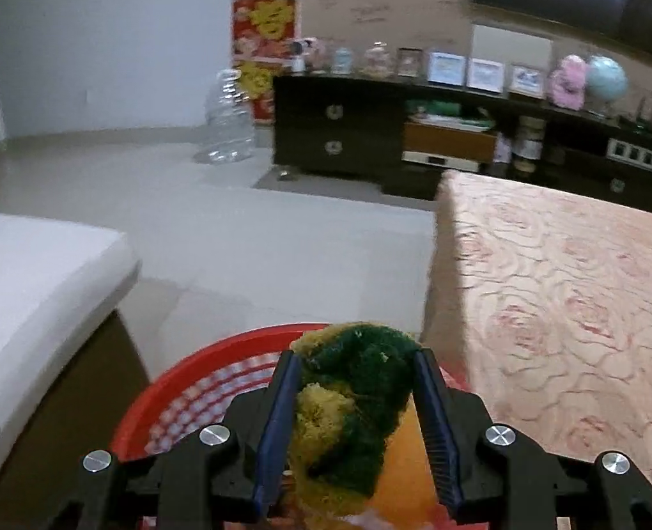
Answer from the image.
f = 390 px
### Need to know how much deeper pixel [442, 89] is than pixel [116, 475].
approx. 1.19m

### Which is closer to the camera if you compare pixel [325, 30] and pixel [85, 350]?
pixel [85, 350]

### Could you tell me how far apart pixel [85, 350] and pixel [116, 475] really are?
approx. 0.45m

### what is distance of pixel [238, 65] to the camera
approx. 1.77m

### Camera distance of pixel [604, 116]?
approx. 1.19m

### Depth to pixel [120, 222], please.
approx. 1.35m

### Can you measure pixel [604, 116] to pixel [120, 222]?
approx. 1.92m

### Taking depth into account, what's the distance between pixel [442, 89] and pixel [238, 65]?
approx. 1.06m

